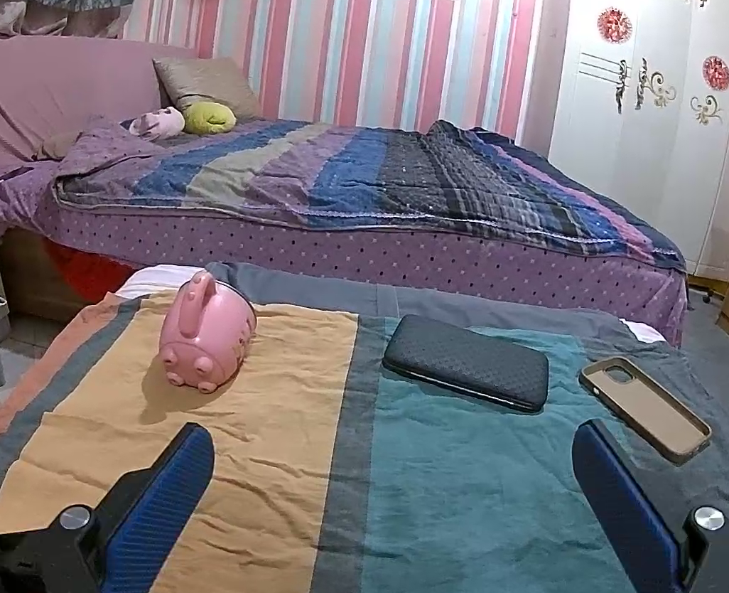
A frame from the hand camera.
How much distance separates the camera from the black textured case at <468, 362>? (Unit: cm) A rough figure will do. Leave out the unit. 39
Give the depth of pixel <524, 201> relative to the camera. (Unit: cm) A rough figure will do. Leave out the unit. 102
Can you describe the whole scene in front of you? I see a surface covered by a striped cloth in yellow, teal and grey, holding a pink item lying on its side, a dark textured case and a tan phone case. My two gripper fingers show at the lower edges. Behind is a bed with a striped cover and pillows, a striped wall and white cupboard doors with red decorations.
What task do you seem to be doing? Possibly picking up or arranging tabletop items.
The cloth-covered table at <262, 492> or pixel <170, 48>: which one is farther away from the camera? pixel <170, 48>
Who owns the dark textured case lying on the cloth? Can't tell from the photo.
What's the length of the vector from the tan phone case at <646, 407> to the spot at <206, 342>? (Unit: cm) A rough figure will do. Leave out the unit. 40
